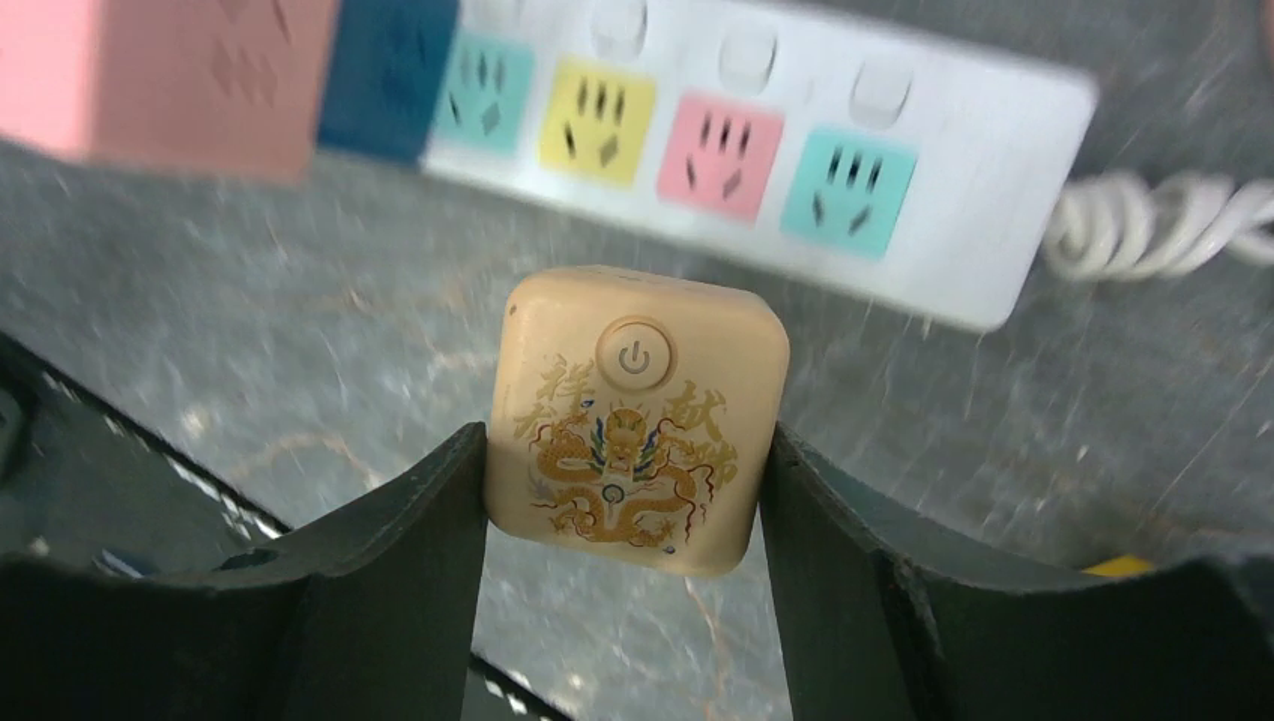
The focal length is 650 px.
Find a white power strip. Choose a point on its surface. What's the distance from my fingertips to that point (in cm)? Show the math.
Where the fingertips would meet: pixel (626, 436), depth: about 15.0 cm
White power strip: pixel (855, 164), depth: about 20.2 cm
Ahead = object depth - fingertip depth = 20.2 - 15.0 = 5.2 cm
Right of the fingertips: about 7.1 cm
Down from the fingertips: about -7.9 cm
Total distance = sqrt(ahead^2 + right^2 + down^2) = sqrt(5.2^2 + 7.1^2 + (-7.9)^2) = 11.8 cm
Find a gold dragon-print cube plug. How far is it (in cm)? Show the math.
Location: (643, 356)
Opposite edges: (608, 555), (657, 277)
Span in the image = sqrt((657 - 608)^2 + (555 - 277)^2) = 282 px
True span: about 5.6 cm
Depth = focal length * true span / span in the image = 650 * 5.6 / 282 = 12.9 cm
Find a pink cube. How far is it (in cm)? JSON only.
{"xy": [147, 83], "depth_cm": 11.9}
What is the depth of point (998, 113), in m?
0.193
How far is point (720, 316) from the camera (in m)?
0.121
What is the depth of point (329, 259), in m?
0.268
